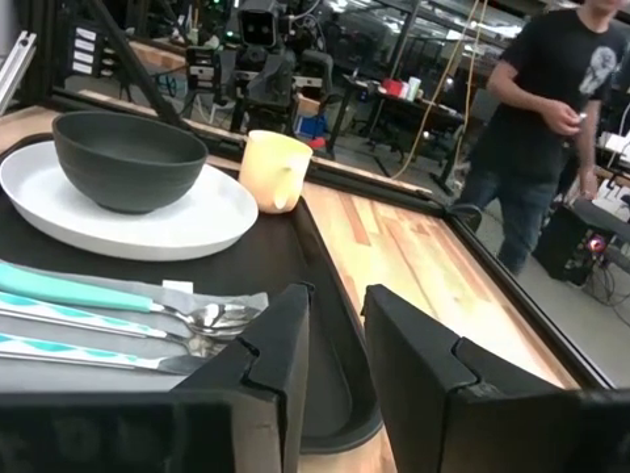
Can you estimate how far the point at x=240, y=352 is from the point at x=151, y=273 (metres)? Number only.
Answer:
0.33
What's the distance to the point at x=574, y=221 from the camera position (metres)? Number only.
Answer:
3.21
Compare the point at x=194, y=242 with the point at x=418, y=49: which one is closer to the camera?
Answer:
point at x=194, y=242
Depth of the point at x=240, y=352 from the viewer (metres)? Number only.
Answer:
0.07
